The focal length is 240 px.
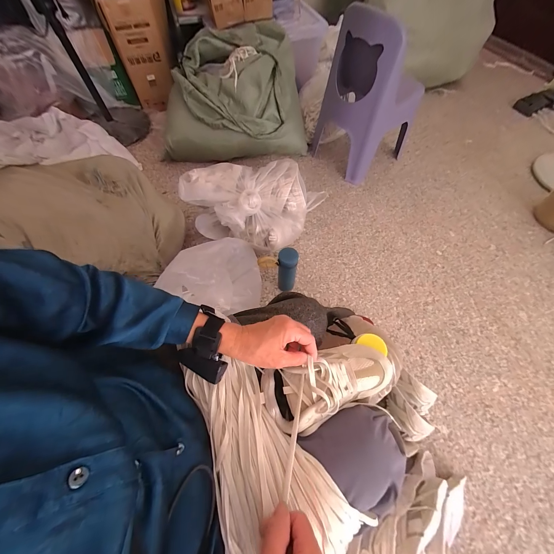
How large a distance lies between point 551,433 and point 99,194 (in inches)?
60.53

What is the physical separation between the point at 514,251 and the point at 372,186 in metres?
0.655

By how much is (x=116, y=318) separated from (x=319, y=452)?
0.327 meters

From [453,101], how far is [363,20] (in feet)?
3.849

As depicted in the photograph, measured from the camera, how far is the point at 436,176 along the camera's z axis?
3.991 feet

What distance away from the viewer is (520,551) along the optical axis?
24.22 inches

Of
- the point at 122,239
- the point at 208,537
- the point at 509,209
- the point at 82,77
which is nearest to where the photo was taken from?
the point at 208,537

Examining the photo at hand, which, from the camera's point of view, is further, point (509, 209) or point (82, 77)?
point (82, 77)

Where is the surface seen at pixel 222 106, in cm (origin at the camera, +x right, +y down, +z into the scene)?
(-24.1, -75.6, 107.6)

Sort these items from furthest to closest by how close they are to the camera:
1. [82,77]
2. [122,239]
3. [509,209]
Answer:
[82,77]
[509,209]
[122,239]

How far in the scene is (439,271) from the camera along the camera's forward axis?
0.986 m

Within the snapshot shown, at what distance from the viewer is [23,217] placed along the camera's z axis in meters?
0.567

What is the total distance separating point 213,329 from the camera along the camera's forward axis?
1.074 ft

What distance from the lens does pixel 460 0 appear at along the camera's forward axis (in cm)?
119.4

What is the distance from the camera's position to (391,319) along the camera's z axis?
89.7cm

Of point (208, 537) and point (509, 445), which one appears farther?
point (509, 445)

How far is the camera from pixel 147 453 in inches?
9.75

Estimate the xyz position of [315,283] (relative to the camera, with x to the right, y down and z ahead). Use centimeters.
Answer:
(15.4, 2.7, 97.2)

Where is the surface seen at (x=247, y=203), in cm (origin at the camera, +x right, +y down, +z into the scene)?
(-10.0, -24.8, 82.0)

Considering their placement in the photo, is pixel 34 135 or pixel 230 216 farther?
pixel 34 135

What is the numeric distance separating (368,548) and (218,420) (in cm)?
41.9

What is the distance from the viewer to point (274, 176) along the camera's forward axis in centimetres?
88.8

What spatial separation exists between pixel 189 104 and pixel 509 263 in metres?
1.542
